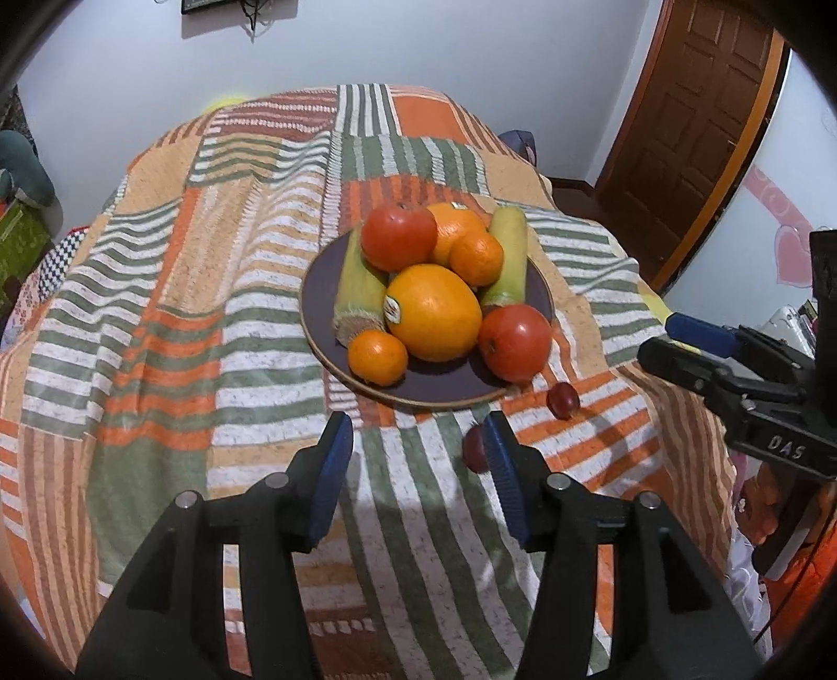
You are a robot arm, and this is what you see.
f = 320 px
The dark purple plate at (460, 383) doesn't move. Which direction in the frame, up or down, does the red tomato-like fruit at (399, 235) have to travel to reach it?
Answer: down
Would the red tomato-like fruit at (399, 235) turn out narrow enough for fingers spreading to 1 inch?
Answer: no
